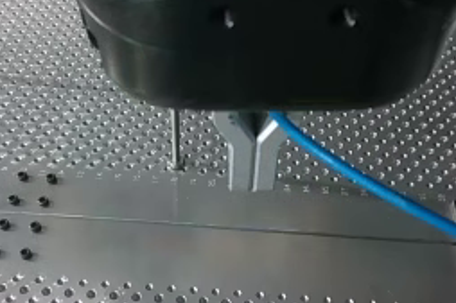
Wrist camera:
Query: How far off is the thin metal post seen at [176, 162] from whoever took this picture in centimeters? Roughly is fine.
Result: The thin metal post seen at [176, 162] sits about 59 centimeters away.
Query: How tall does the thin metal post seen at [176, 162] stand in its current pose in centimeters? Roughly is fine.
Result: It's 7 centimeters tall.
